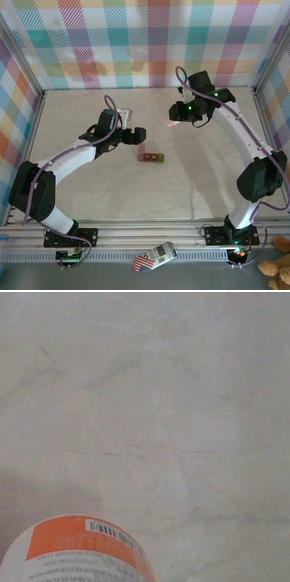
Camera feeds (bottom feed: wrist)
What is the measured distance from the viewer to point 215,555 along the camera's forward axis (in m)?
0.303

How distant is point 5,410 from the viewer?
0.350 metres

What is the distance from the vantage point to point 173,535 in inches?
12.22

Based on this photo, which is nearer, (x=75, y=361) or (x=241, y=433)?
(x=241, y=433)

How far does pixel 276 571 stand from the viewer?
0.295 metres

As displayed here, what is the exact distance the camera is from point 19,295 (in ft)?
1.187

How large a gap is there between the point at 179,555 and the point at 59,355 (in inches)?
6.32

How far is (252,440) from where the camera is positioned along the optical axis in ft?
1.020

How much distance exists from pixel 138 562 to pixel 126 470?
8.40 inches

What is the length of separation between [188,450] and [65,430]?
8.5 cm

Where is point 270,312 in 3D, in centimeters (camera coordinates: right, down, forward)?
(7.4, -7.4, 32.2)

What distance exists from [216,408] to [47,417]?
11.4cm

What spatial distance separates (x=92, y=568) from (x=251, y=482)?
0.734ft

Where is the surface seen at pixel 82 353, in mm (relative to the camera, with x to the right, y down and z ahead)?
(-44, -58, 344)

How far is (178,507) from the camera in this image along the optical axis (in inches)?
12.32

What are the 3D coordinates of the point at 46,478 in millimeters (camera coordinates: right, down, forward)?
(-69, 29, 334)

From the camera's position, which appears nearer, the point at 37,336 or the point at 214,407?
the point at 214,407

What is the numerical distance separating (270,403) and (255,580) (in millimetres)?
106

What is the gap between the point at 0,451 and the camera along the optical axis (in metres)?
0.345

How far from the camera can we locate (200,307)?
1.087ft

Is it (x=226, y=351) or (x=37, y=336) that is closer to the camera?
(x=226, y=351)
